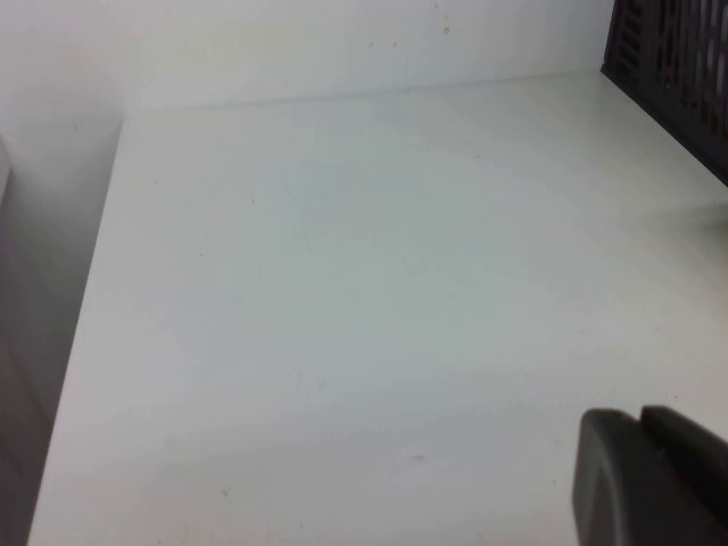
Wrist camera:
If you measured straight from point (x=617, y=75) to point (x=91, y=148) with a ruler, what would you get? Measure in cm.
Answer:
~42.7cm
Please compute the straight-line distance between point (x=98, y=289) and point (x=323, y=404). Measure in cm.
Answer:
~14.8cm
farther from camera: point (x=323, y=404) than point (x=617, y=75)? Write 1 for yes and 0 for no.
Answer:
0
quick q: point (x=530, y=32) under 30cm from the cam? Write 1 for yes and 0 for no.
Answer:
0
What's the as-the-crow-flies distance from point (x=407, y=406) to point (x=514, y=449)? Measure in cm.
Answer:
~5.0cm
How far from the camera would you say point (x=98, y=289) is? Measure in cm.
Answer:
~37.1cm
